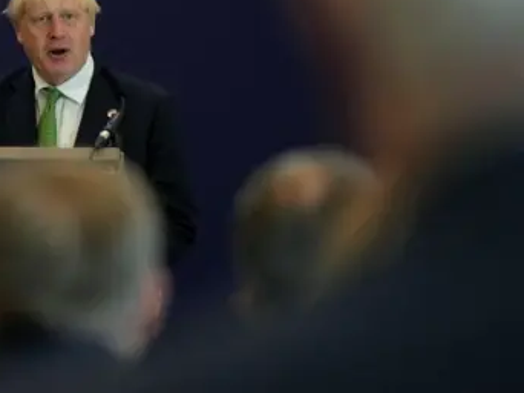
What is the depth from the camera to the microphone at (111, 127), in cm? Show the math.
Opposite edges: (123, 97), (103, 149)
True size across the view ≈ 10.0 cm
Apparent size = sqrt((123 - 103)^2 + (149 - 97)^2) = 56 px
Focal length ≈ 4240 px
Depth = focal length * true size / apparent size = 4240 * 10.0 / 56 = 757.1 cm
